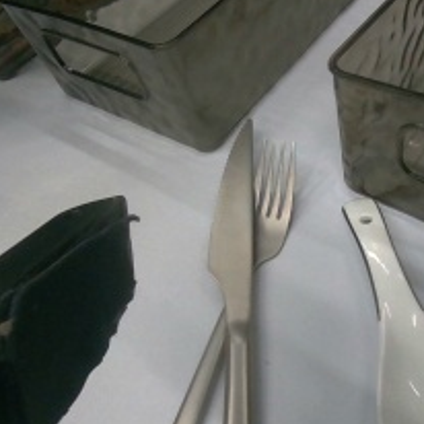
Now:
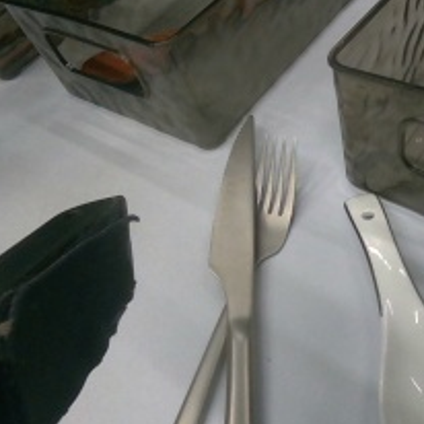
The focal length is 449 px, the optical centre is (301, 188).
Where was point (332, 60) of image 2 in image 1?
[332, 66]
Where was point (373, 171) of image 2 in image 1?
[371, 176]
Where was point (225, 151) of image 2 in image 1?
[223, 154]
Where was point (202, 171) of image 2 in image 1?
[200, 174]
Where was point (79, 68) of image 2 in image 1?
[77, 70]
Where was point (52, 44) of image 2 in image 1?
[50, 45]
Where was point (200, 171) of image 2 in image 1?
[198, 174]
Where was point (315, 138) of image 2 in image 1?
[313, 142]
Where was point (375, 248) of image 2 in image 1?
[373, 252]
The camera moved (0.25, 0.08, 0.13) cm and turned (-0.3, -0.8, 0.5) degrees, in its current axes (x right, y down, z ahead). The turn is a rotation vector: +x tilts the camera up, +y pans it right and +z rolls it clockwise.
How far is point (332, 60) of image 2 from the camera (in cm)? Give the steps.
In image 1: (332, 66)
Lens distortion: small
Corrected for the turn = (332, 66) rotated by (0.3, 0.8, -0.5) degrees = (337, 63)
Disparity in x = 337 - 332 = 5 px, too small to triangulate
Estimated depth ≈ 17.9 cm
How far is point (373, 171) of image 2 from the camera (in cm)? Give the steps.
In image 1: (371, 176)
Lens distortion: small
Corrected for the turn = (371, 176) rotated by (0.3, 0.8, -0.5) degrees = (377, 173)
Disparity in x = 377 - 373 = 4 px, too small to triangulate
Estimated depth ≈ 21.3 cm
